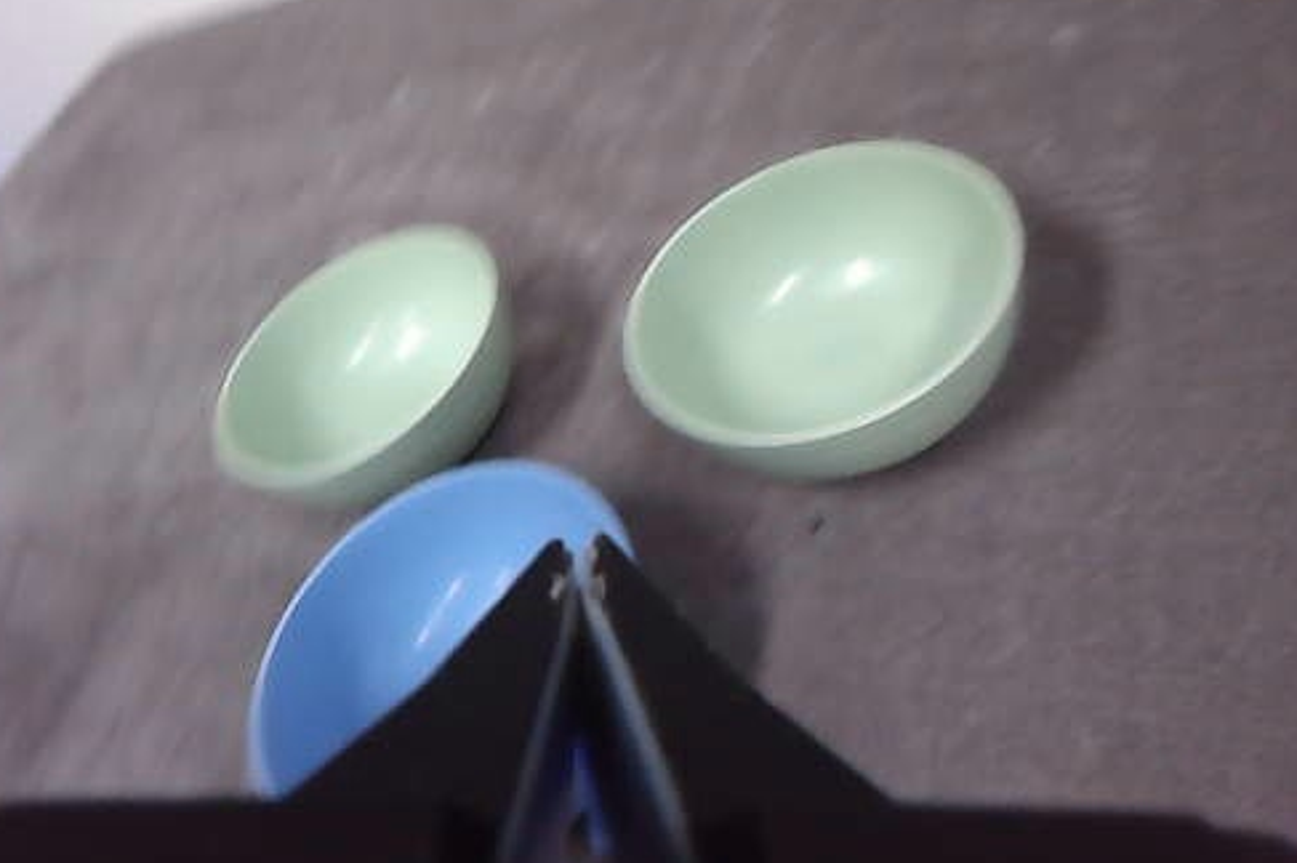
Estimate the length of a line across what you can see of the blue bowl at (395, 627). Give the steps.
Real size ≈ 13.3 cm
Edge pixels: (251, 707), (582, 479)
Size in pixels = √((582 - 251)² + (707 - 479)²) = 402 px
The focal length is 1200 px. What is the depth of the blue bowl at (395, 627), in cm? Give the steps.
Distance = focal length × real size / size in pixels = 1200 × 13.3 / 402 = 39.7 cm
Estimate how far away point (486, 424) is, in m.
0.489
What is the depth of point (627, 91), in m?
0.638
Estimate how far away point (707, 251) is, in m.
0.457
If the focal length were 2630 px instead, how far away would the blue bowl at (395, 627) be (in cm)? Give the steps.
Distance = focal length × real size / size in pixels = 2630 × 13.3 / 402 = 87.0 cm
